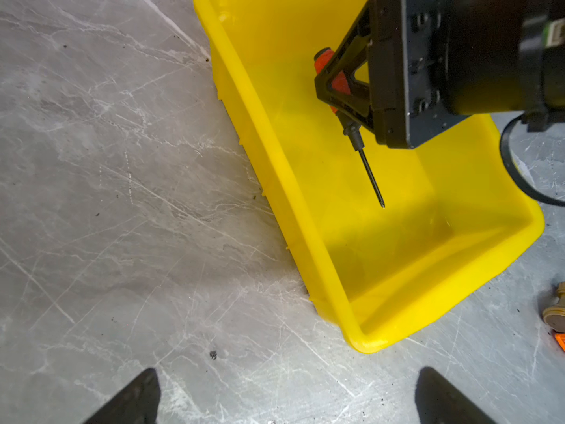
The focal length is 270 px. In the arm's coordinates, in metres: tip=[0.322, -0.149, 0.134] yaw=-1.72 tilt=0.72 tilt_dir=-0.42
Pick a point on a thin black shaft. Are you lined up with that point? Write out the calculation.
Thin black shaft: at (368, 170)
Spot straight below the gripper: (255, 336)
Gap right in the image ≈ 0.091 m
Gap up in the image ≈ 0.127 m
Image right, in the arm's axes = (cos(yaw), sin(yaw)) = (cos(-1.72), sin(-1.72)) = (-0.149, -0.989)
Image up, in the arm's axes = (-sin(yaw), cos(yaw)) = (0.989, -0.149)
Move = gap right × image right + gap up × image up = 0.091 × (-0.149, -0.989) + 0.127 × (0.989, -0.149) = (0.112, -0.109) m
New position = tip + move = (0.322, -0.149) + (0.112, -0.109) = (0.434, -0.258) m
Distance to move = √(0.112² + (-0.109)²) = 0.156 m
Lined up (within 0.02 m)? 0.156 ≥ 0.02, so no
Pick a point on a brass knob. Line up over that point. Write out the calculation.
Brass knob: at (563, 318)
Spot straight below the gripper: (255, 336)
Gap right in the image ≈ 0.295 m
Gap up in the image ≈ 0.007 m
Image right, in the arm's axes = (cos(yaw), sin(yaw)) = (cos(-1.72), sin(-1.72)) = (-0.149, -0.989)
Image up, in the arm's axes = (-sin(yaw), cos(yaw)) = (0.989, -0.149)
Move = gap right × image right + gap up × image up = 0.295 × (-0.149, -0.989) + 0.007 × (0.989, -0.149) = (-0.037, -0.293) m
New position = tip + move = (0.322, -0.149) + (-0.037, -0.293) = (0.285, -0.442) m
Distance to move = √((-0.037)² + (-0.293)²) = 0.295 m
Already lined up (within 0.02 m)? 0.295 ≥ 0.02, so no
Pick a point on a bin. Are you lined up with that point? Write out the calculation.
Bin: at (390, 265)
Spot straight below the gripper: (255, 336)
Gap right in the image ≈ 0.122 m
Gap up in the image ≈ 0.054 m
Image right, in the arm's axes = (cos(yaw), sin(yaw)) = (cos(-1.72), sin(-1.72)) = (-0.149, -0.989)
Image up, in the arm's axes = (-sin(yaw), cos(yaw)) = (0.989, -0.149)
Move = gap right × image right + gap up × image up = 0.122 × (-0.149, -0.989) + 0.054 × (0.989, -0.149) = (0.035, -0.129) m
New position = tip + move = (0.322, -0.149) + (0.035, -0.129) = (0.357, -0.278) m
Distance to move = √(0.035² + (-0.129)²) = 0.134 m
Lined up (within 0.02 m)? 0.134 ≥ 0.02, so no
